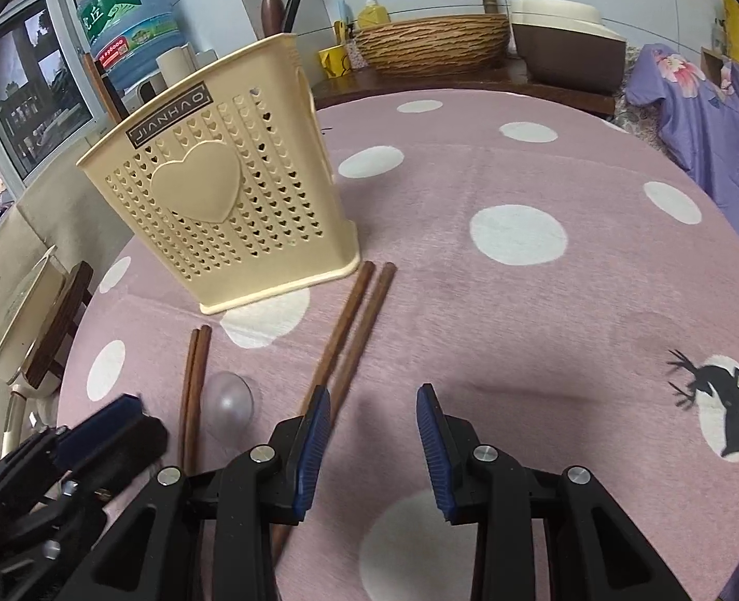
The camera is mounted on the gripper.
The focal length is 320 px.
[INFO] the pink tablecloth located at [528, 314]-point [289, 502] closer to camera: Point [289, 502]
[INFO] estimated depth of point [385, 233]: 234 millimetres
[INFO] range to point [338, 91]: 642 millimetres
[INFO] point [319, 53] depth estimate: 768 millimetres
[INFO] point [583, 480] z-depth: 58 millimetres
